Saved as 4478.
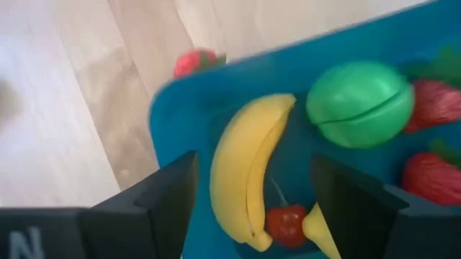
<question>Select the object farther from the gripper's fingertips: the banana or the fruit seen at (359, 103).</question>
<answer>fruit</answer>
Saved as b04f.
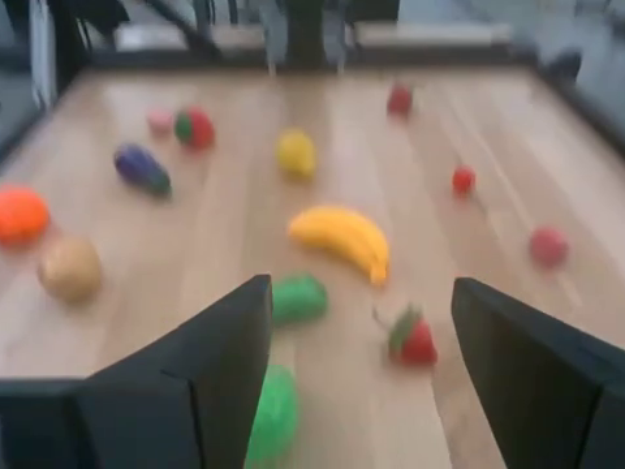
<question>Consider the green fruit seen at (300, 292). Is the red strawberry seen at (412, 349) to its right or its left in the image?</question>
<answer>right</answer>
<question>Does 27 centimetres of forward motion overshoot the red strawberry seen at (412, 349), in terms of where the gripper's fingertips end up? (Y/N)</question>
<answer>Y</answer>
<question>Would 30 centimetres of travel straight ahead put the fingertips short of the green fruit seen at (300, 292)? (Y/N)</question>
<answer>N</answer>
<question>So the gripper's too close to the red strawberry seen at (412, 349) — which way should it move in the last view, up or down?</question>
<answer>up</answer>
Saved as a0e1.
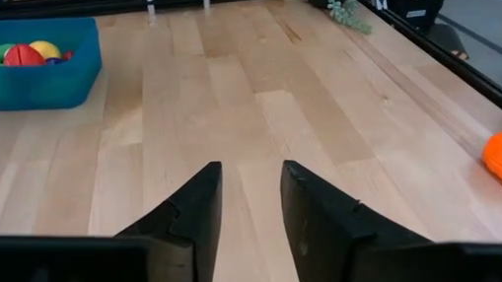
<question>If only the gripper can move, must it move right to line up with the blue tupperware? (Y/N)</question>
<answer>N</answer>
